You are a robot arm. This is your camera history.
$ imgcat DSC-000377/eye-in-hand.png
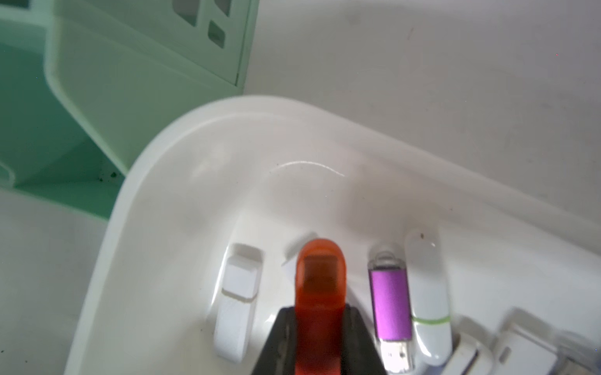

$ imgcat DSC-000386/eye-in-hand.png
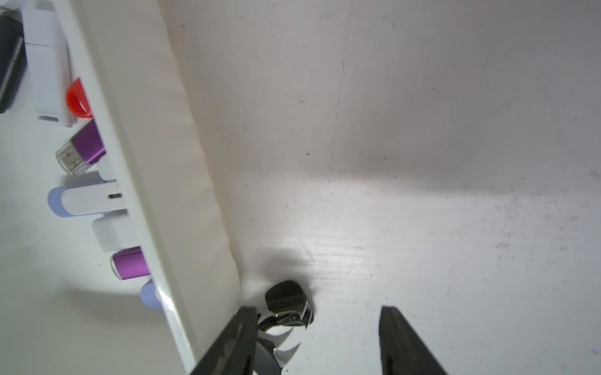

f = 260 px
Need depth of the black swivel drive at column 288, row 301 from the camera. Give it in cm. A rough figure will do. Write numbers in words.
sixteen centimetres
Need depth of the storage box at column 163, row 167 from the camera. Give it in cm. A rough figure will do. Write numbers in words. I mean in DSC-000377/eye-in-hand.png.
nine centimetres
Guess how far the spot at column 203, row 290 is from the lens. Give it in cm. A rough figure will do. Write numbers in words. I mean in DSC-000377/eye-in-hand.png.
fifteen centimetres
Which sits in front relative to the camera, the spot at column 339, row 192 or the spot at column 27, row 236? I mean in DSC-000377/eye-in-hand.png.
the spot at column 339, row 192
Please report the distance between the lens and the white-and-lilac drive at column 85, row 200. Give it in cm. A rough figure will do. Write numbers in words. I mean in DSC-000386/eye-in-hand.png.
sixteen centimetres
